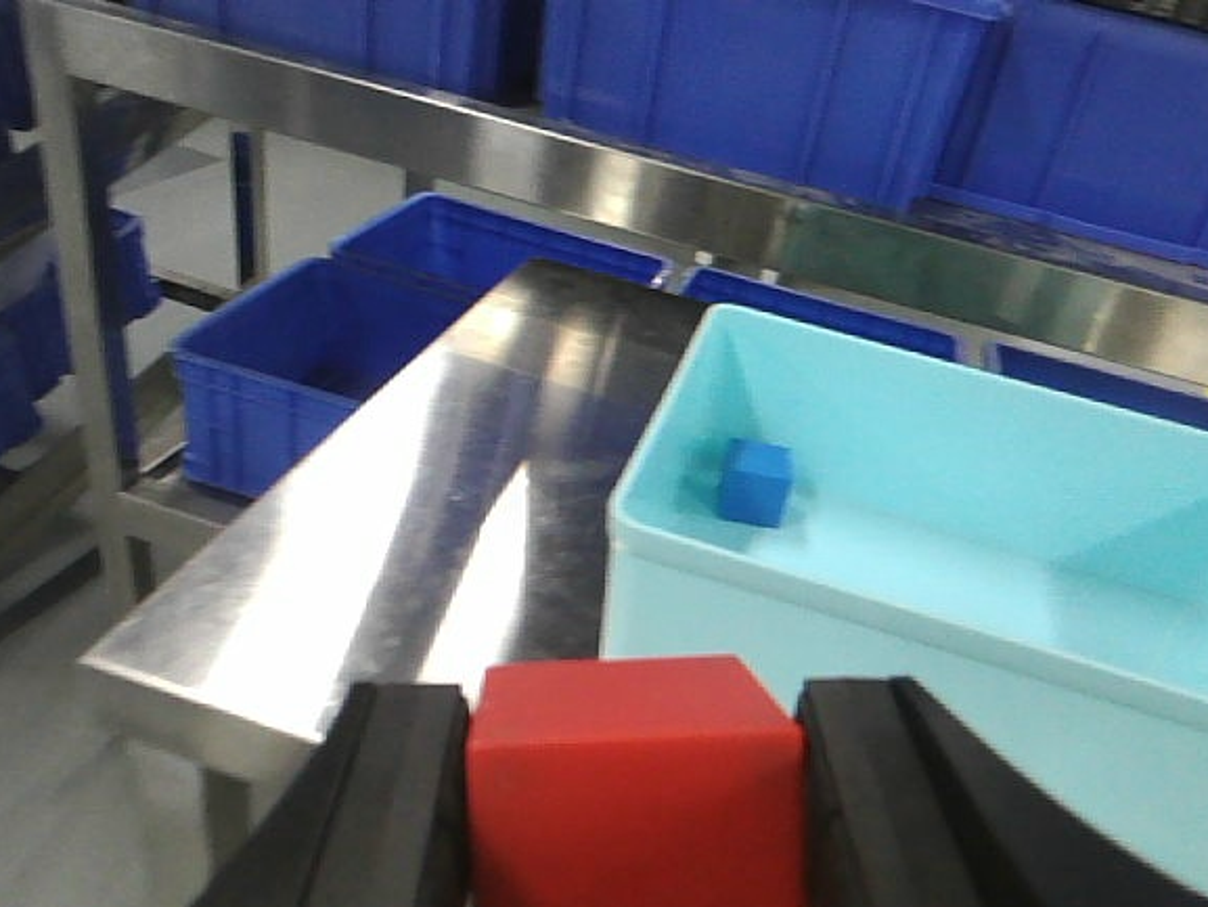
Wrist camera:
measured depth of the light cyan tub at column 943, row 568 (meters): 0.571
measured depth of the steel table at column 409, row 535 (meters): 0.520
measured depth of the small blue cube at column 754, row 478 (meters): 0.555
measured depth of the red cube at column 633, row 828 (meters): 0.102
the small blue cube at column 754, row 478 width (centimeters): 4.0
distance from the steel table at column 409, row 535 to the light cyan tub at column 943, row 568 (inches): 11.4
